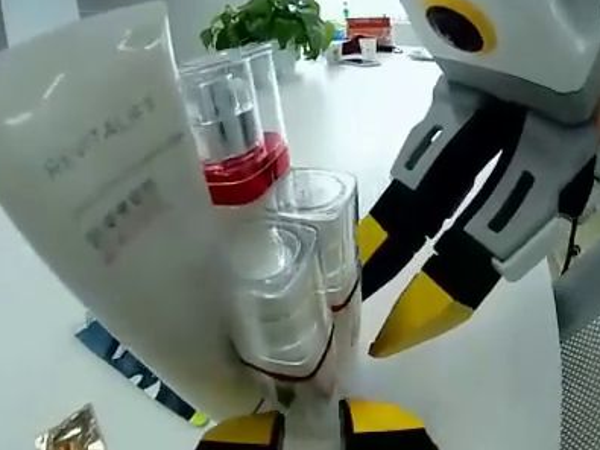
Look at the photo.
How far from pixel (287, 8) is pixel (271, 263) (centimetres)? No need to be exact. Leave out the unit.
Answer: 90
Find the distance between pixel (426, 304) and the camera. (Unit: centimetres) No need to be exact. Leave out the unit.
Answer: 11
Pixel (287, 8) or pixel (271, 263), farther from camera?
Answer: pixel (287, 8)
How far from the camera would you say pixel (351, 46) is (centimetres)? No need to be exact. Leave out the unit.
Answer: 115
